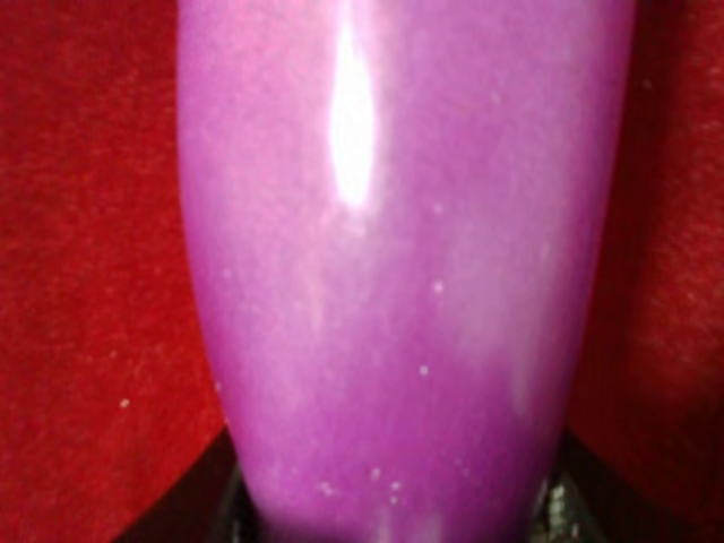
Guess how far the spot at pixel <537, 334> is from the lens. 6.8 centimetres
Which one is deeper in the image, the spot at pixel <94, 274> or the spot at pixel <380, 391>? The spot at pixel <94, 274>
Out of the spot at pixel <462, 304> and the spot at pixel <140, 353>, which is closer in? The spot at pixel <462, 304>
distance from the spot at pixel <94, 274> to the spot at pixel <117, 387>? 2.4 centimetres
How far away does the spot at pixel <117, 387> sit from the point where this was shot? 13.7 centimetres
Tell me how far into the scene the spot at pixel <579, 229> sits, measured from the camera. 6.7 centimetres
